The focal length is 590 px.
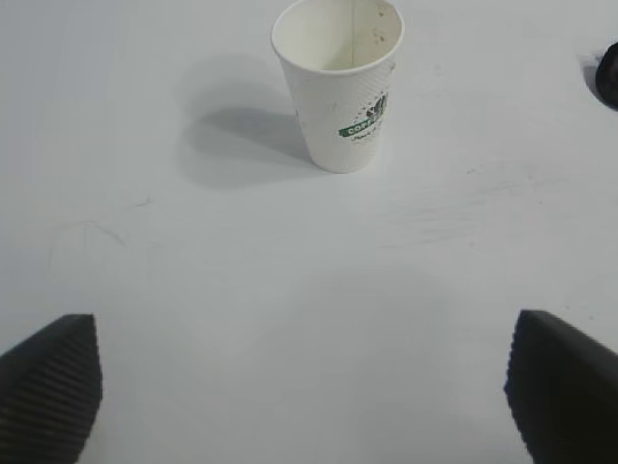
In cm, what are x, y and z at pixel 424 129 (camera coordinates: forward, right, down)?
(49.9, 9.7, -8.6)

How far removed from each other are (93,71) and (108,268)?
241 mm

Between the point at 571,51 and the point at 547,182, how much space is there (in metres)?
0.167

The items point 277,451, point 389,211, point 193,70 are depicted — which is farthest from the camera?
point 193,70

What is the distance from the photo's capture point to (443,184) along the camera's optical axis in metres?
0.461

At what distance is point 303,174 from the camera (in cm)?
48.1

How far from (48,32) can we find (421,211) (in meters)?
0.449

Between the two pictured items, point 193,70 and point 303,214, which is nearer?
point 303,214

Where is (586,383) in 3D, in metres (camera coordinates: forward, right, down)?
(0.096, 0.044, 0.024)

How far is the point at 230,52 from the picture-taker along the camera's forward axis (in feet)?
1.920

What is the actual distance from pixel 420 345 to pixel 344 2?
0.253 metres

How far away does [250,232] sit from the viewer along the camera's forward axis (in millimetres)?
451

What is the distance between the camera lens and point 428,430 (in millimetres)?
359

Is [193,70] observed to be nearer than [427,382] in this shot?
No

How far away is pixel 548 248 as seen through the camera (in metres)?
0.423

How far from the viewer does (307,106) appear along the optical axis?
0.413 meters

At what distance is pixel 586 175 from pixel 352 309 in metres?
0.209

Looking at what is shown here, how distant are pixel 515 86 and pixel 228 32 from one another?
0.287 metres

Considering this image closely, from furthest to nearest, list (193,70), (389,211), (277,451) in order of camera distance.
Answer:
(193,70) → (389,211) → (277,451)

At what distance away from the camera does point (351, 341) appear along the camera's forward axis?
0.394 m

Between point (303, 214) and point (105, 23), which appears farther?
point (105, 23)

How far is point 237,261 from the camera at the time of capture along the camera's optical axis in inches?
17.21

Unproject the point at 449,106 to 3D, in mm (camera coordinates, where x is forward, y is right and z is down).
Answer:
(511, 121, -108)
